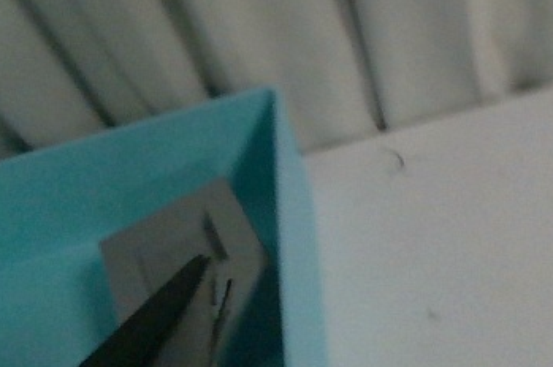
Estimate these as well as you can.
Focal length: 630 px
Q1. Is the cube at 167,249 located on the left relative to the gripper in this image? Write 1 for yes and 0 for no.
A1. 1

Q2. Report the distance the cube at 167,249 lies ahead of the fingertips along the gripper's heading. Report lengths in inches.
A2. 8.5 inches

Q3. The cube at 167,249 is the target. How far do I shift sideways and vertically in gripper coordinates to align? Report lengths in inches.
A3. left by 5.1 inches; down by 7.5 inches

